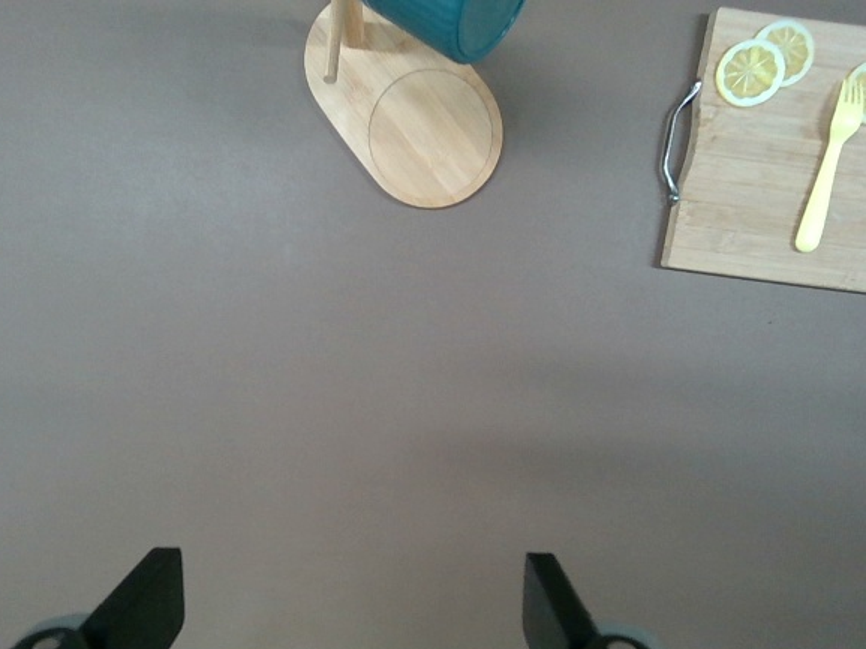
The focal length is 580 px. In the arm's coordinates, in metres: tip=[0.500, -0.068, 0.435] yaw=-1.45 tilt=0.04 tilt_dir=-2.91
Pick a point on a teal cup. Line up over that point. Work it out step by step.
Teal cup: pixel (462, 29)
Spot straight below the gripper: (379, 370)
Error right in the picture: about 0.054 m
Error up in the picture: about 0.224 m
Picture right, in the arm's axes = (cos(yaw), sin(yaw)) = (cos(-1.45), sin(-1.45)) = (0.121, -0.993)
Picture up, in the arm's axes = (-sin(yaw), cos(yaw)) = (0.993, 0.121)
Move = error right * picture right + error up * picture up = 0.054 * (0.121, -0.993) + 0.224 * (0.993, 0.121) = (0.229, -0.027) m
New position = tip + move = (0.500, -0.068) + (0.229, -0.027) = (0.729, -0.095) m
Distance to move = sqrt(0.229^2 + (-0.027)^2) = 0.231 m
Lined up before the move (within 0.02 m)? 0.231 >= 0.02, so no
